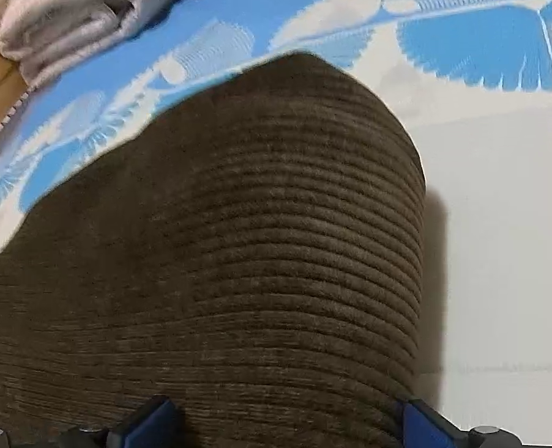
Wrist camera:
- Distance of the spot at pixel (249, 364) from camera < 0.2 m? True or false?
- True.
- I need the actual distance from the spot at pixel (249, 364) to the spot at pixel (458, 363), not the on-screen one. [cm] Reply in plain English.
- The 3D distance between the spot at pixel (249, 364) and the spot at pixel (458, 363) comes to 11.5 cm.
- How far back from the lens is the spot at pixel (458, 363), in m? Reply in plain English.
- In camera coordinates, the spot at pixel (458, 363) has a depth of 0.194 m.
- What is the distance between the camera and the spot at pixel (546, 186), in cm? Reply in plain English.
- In this image, the depth of the spot at pixel (546, 186) is roughly 23.1 cm.
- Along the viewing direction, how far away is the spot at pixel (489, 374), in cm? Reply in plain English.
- The spot at pixel (489, 374) is at a depth of 18.3 cm.
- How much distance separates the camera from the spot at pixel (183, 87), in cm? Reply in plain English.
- The camera is separated from the spot at pixel (183, 87) by 57.8 cm.
